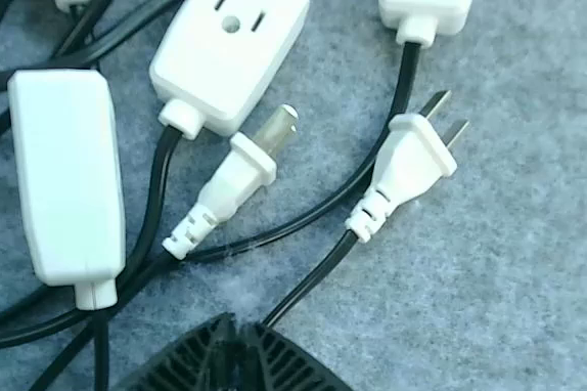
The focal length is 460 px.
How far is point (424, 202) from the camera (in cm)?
15.0
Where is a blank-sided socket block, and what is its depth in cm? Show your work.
Pixel: (63, 184)
Endpoints: (57, 70), (83, 307)
Apparent size = √((83 - 57)² + (307 - 70)²) = 238 px
True size ≈ 5.7 cm
Distance from the camera = focal length × true size / apparent size = 460 × 5.7 / 238 = 11.0 cm
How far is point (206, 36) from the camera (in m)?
0.127
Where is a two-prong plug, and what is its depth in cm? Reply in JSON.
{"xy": [410, 154], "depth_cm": 13.5}
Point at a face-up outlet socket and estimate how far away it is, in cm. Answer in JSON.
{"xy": [230, 46], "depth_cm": 12.8}
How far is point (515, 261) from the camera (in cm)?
15.1
